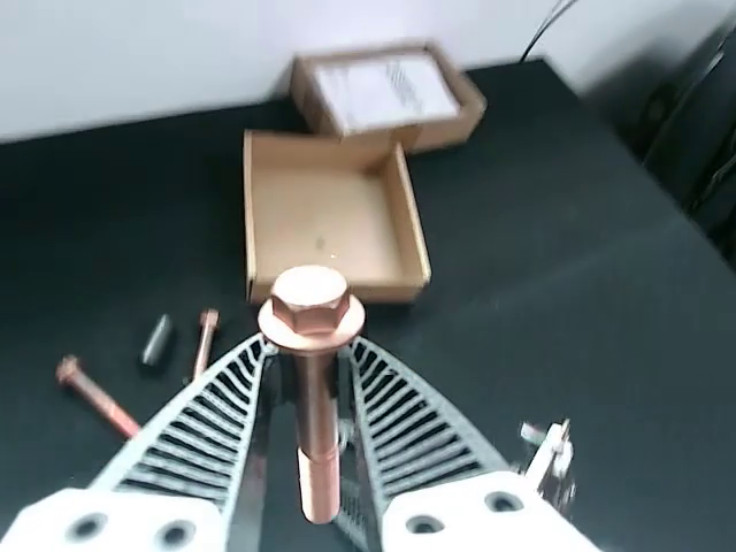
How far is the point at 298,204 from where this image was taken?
52.0cm

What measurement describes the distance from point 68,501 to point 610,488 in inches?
19.26

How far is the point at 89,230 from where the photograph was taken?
0.438m

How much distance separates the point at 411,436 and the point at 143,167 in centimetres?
46.8

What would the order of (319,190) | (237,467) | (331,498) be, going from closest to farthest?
(237,467) → (331,498) → (319,190)

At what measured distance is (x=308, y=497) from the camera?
163mm

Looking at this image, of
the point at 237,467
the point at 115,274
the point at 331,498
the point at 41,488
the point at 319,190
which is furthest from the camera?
the point at 319,190

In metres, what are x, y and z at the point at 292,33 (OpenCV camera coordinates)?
(-0.070, -0.251, 0.563)

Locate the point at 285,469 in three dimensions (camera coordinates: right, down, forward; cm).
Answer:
(-5.2, 14.7, 38.2)

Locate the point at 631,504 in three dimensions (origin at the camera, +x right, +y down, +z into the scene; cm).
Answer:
(23.9, 20.6, 45.6)

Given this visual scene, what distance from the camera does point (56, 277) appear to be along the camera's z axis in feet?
1.335

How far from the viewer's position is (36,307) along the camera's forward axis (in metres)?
0.389

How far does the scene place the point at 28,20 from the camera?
1.406ft

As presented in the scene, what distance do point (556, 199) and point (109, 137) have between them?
514mm

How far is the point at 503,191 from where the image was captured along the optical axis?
2.093 feet

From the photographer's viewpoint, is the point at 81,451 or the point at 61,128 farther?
the point at 61,128

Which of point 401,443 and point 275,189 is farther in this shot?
point 275,189

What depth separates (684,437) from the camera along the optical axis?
51.4 centimetres

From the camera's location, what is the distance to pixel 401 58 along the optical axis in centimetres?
65.2

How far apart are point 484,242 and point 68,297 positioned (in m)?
0.406

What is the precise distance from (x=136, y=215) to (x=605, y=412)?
18.52 inches

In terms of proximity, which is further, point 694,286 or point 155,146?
point 694,286

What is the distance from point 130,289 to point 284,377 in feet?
1.114
